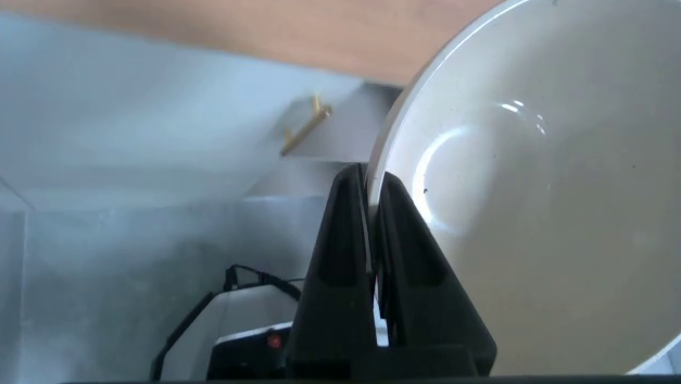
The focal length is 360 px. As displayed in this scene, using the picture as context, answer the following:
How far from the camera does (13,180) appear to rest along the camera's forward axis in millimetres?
539

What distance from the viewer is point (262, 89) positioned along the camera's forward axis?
38.5cm

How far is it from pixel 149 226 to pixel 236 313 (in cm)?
35.8

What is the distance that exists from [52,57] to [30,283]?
70.8 cm

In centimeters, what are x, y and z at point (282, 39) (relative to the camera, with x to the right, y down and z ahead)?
(-4.8, -12.5, 29.2)

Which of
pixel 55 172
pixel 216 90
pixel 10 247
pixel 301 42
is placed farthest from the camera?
pixel 10 247

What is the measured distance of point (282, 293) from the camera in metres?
0.789

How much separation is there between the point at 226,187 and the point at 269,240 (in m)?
0.328

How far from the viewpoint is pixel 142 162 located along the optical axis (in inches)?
21.92

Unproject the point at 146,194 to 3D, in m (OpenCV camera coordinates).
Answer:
(-0.399, 0.004, 0.722)

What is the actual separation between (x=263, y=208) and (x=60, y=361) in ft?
1.914

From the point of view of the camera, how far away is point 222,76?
34.7 centimetres

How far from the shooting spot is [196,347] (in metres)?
0.675

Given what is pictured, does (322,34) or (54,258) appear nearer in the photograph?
(322,34)

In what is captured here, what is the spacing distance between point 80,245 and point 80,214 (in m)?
0.072

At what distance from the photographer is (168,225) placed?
3.023 ft

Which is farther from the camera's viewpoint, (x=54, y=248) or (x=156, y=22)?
(x=54, y=248)

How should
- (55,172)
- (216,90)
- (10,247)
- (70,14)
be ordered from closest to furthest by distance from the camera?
(70,14), (216,90), (55,172), (10,247)

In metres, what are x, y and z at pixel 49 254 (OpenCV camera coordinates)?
(-0.650, 0.138, 0.778)

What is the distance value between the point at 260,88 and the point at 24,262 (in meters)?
0.743

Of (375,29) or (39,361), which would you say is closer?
(375,29)

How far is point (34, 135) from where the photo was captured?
16.33 inches

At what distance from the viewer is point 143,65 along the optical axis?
313 millimetres
